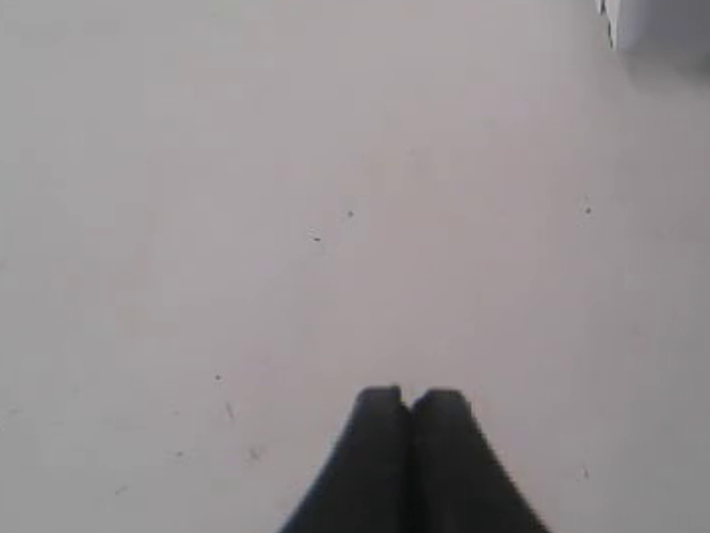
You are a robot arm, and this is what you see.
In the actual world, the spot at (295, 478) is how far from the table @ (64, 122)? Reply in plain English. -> Straight line: 19.6 cm.
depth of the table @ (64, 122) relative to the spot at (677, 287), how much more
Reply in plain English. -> My estimate is 9.2 cm.
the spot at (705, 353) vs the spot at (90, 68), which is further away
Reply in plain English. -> My answer is the spot at (90, 68).
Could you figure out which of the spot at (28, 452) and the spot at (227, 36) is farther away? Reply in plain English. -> The spot at (227, 36) is farther.
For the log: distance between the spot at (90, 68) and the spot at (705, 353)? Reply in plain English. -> It's about 27.6 cm.
